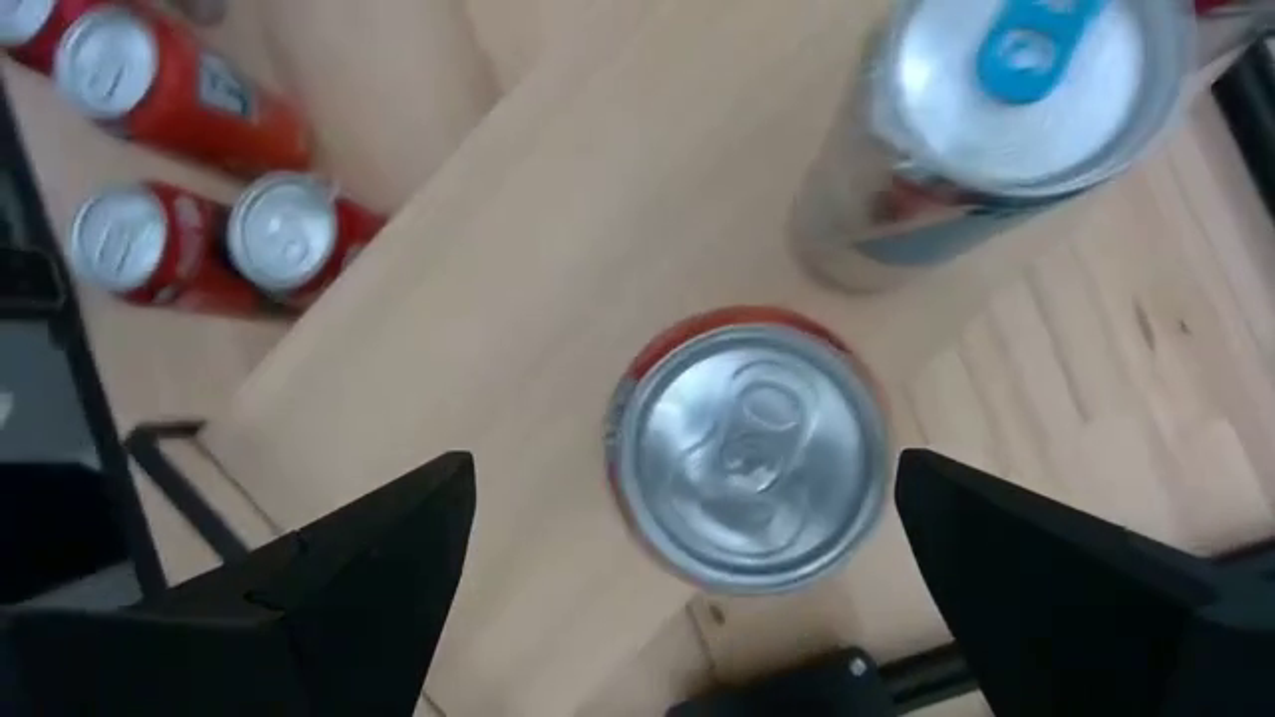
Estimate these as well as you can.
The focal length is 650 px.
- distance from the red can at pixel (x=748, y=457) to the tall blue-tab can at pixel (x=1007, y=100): 81 millimeters
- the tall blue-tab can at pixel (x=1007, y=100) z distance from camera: 113 millimeters
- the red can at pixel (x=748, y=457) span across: 56 millimeters
